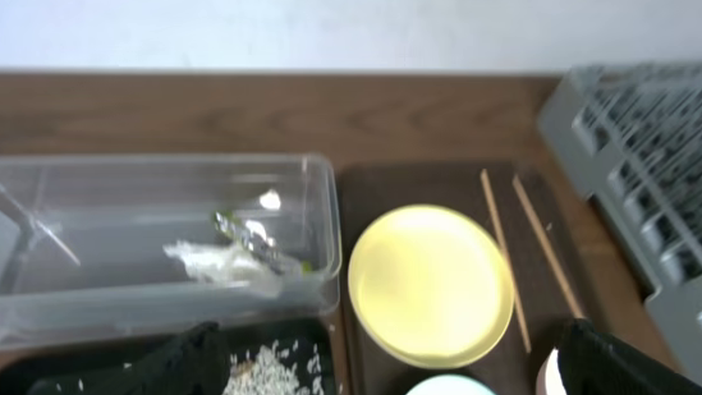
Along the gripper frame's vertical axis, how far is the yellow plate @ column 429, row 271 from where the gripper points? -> Down: 0.216 metres
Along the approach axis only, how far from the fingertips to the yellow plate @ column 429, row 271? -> 0.318 metres
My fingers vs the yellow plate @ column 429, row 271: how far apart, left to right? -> Right: 0.043 metres
